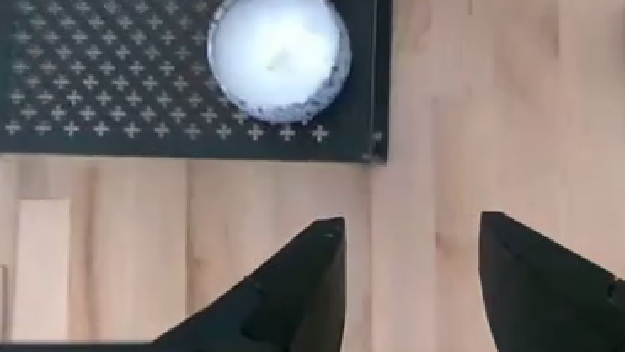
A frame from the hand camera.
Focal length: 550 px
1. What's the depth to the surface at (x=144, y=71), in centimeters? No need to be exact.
27 cm
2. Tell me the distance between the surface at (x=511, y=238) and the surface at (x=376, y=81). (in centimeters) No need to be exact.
19 cm
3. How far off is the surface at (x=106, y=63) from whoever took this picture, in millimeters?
278 mm
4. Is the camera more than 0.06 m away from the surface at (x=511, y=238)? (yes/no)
Yes
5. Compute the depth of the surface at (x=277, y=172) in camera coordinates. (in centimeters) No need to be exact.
40 cm
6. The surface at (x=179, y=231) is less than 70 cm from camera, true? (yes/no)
Yes
